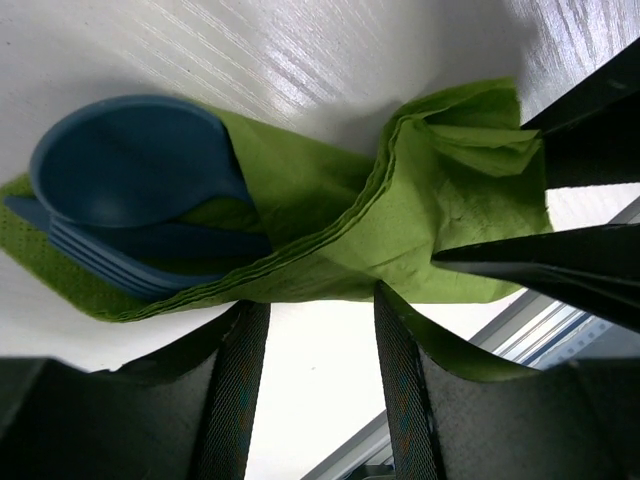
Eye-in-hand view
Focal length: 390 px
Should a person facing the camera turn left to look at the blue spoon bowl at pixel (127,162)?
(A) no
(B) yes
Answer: A
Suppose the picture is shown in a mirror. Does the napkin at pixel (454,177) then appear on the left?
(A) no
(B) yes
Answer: B
